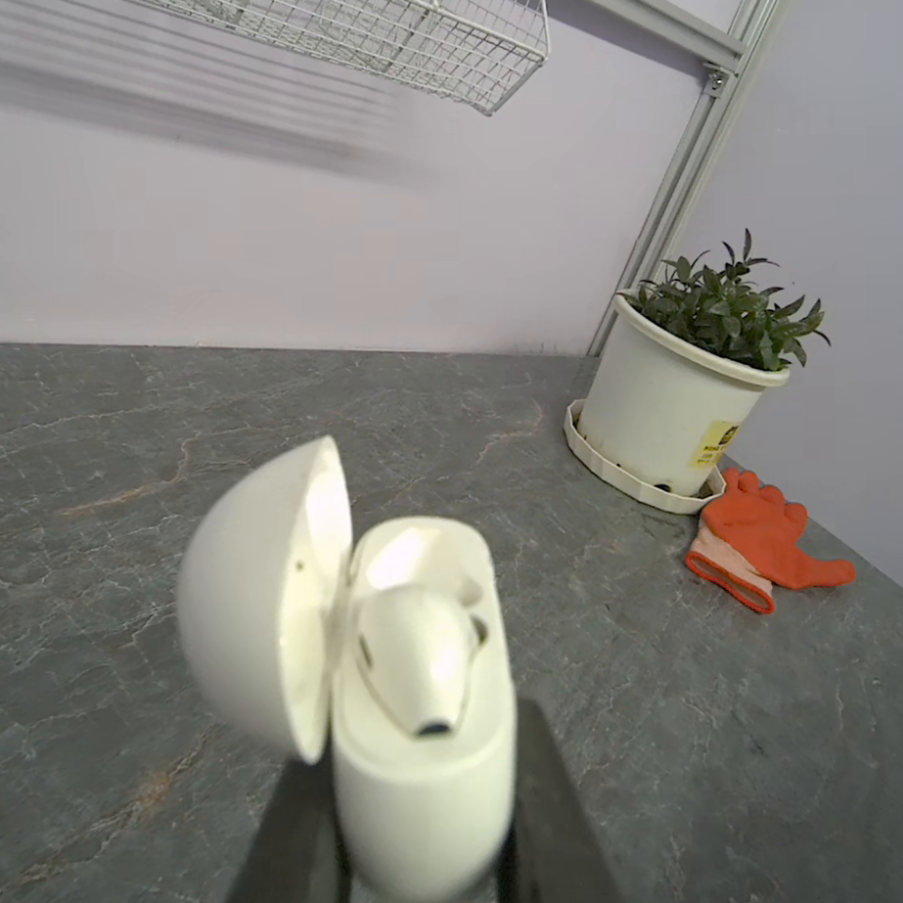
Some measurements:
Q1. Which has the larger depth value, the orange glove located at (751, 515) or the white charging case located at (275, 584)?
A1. The orange glove.

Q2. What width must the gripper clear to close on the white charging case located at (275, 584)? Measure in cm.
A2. 3.3 centimeters.

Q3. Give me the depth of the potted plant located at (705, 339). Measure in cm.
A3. 57.8 centimeters.

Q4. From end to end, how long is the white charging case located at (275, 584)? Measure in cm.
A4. 4.7 centimeters.

